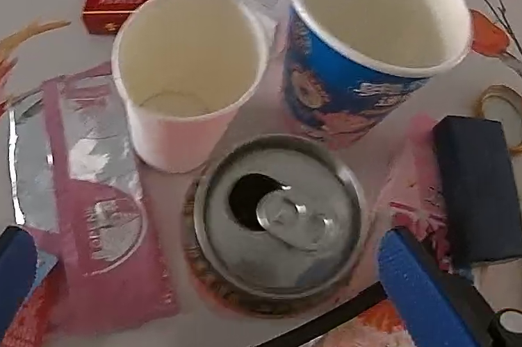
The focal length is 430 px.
dist the can at pixel column 273, row 223 to the white paper cup at pixel column 204, row 48 (m): 0.115
more remote of the can at pixel column 273, row 223 and the white paper cup at pixel column 204, row 48: white paper cup
the can at pixel column 273, row 223 width estimate (m): 0.058
